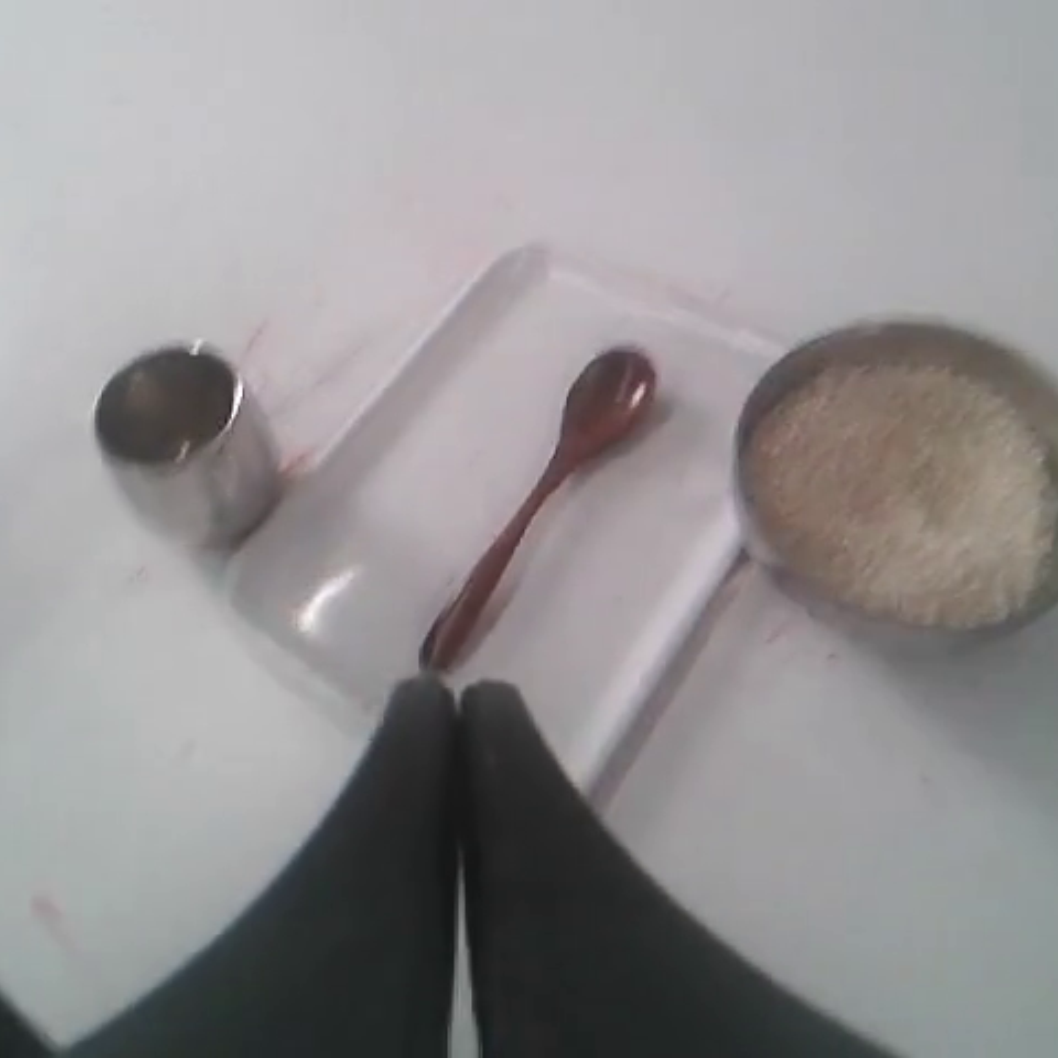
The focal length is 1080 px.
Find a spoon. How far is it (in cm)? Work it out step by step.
Pixel: (534, 505)
Edge pixels: (428, 631), (646, 354)
Apparent size = √((646 − 428)² + (631 − 354)²) = 352 px
Physical size ≈ 17.3 cm
Depth = focal length × physical size ÷ apparent size = 1080 × 17.3 ÷ 352 = 53.1 cm
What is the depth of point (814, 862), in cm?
42.4
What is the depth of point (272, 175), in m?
0.695
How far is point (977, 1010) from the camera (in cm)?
39.0
